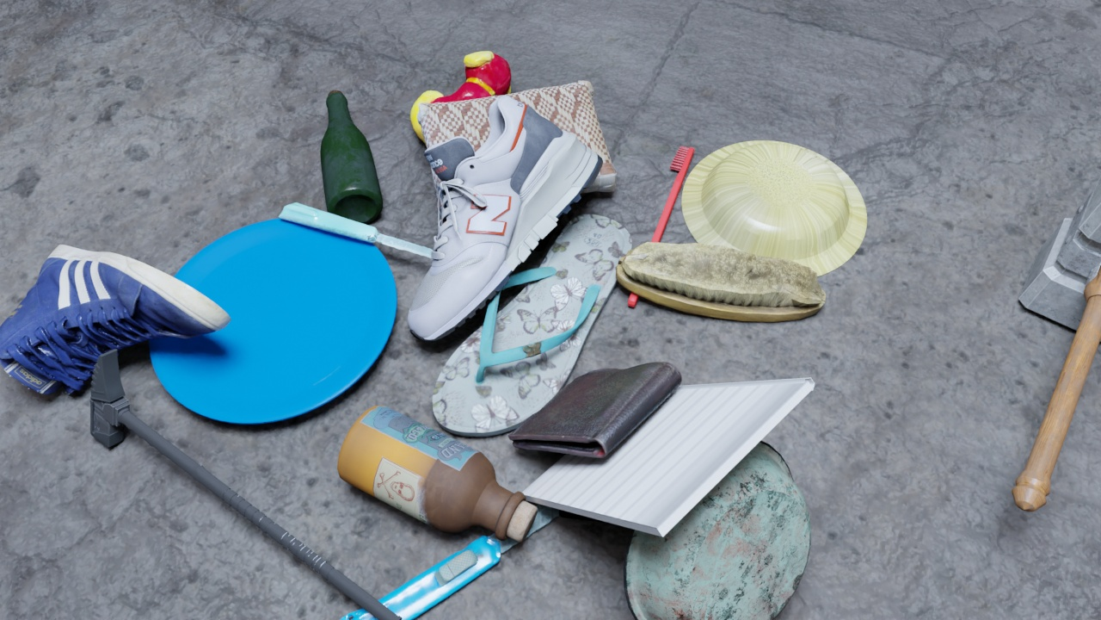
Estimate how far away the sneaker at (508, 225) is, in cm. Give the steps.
Edge pixels: (575, 135), (408, 327)
Actual span parallel to the image plane ≈ 22.9 cm
Span in pixels = √((575 − 408)² + (327 − 135)²) = 254 px
Focal length ≈ 790 px
Depth = focal length × actual span / span in pixels = 790 × 22.9 / 254 = 71.2 cm
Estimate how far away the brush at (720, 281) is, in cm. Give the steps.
Edge pixels: (618, 267), (825, 297)
Actual span parallel to the image plane ≈ 19.2 cm
Span in pixels = √((825 − 618)² + (297 − 267)²) = 209 px
Depth = focal length × actual span / span in pixels = 790 × 19.2 / 209 = 72.6 cm
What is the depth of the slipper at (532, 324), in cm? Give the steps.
Edge pixels: (629, 231), (449, 433)
Actual span parallel to the image plane ≈ 24.3 cm
Span in pixels = √((629 − 449)² + (433 − 231)²) = 271 px
Depth = focal length × actual span / span in pixels = 790 × 24.3 / 271 = 70.8 cm
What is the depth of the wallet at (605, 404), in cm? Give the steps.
Edge pixels: (508, 437), (681, 376)
Actual span parallel to the image plane ≈ 14.5 cm
Span in pixels = √((681 − 508)² + (437 − 376)²) = 183 px
Depth = focal length × actual span / span in pixels = 790 × 14.5 / 183 = 62.6 cm
